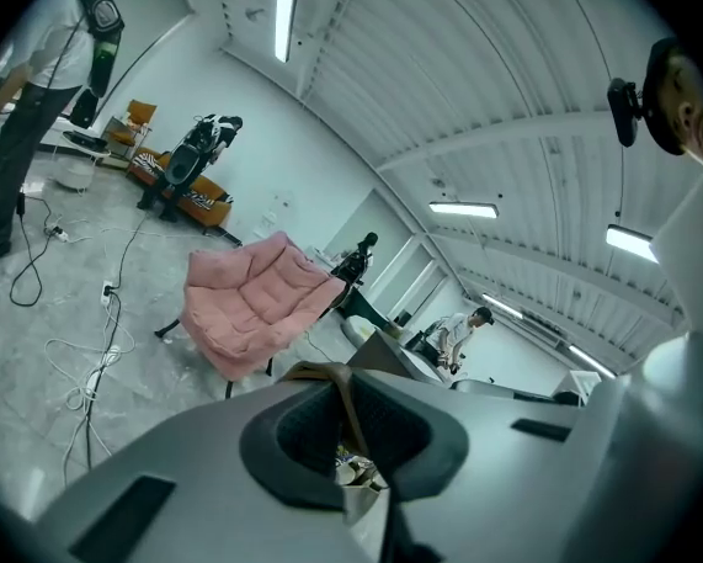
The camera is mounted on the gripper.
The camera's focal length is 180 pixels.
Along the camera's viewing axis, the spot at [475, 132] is 1338 millimetres out.
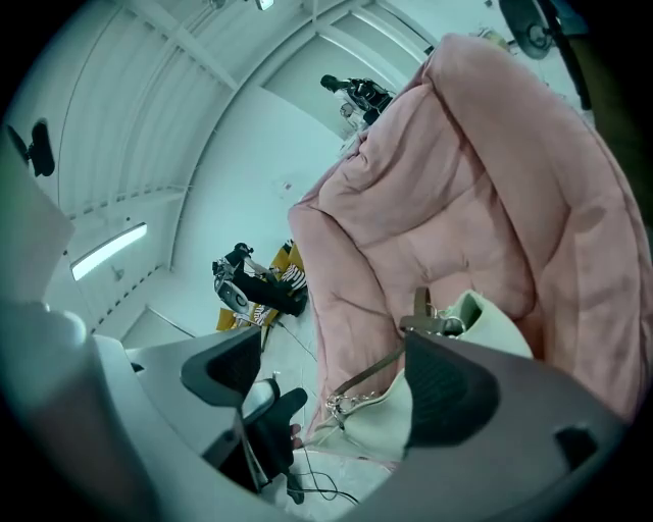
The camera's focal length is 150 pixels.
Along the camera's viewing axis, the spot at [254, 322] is 2706 millimetres out.
